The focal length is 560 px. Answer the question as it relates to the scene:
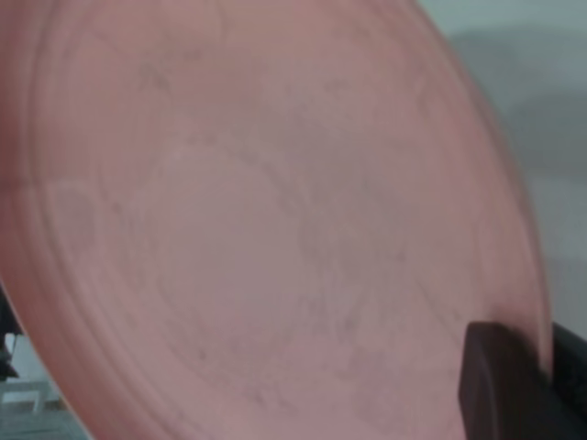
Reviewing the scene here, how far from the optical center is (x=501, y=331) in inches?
4.67

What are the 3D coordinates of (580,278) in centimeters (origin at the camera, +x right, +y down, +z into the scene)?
(8.6, 1.6, 16.6)

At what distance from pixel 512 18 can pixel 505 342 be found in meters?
0.126

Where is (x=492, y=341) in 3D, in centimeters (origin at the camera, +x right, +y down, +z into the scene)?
(4.0, 2.3, 11.2)

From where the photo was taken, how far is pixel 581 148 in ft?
0.556

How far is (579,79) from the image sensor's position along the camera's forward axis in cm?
17.2

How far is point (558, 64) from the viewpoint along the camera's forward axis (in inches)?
6.98

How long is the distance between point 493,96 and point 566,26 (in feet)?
0.098

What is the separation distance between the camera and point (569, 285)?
168mm

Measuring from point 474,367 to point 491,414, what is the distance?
0.061 feet

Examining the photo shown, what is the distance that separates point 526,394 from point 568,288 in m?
0.087

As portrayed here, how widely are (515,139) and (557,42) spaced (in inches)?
1.27

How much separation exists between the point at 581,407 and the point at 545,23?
0.418 ft

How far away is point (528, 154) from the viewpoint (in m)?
0.182

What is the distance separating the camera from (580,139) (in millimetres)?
170

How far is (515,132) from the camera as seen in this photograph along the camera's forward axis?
0.612 feet

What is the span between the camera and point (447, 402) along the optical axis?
0.145 metres

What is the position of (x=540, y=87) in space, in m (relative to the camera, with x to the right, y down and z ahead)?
(0.081, -0.044, 0.181)
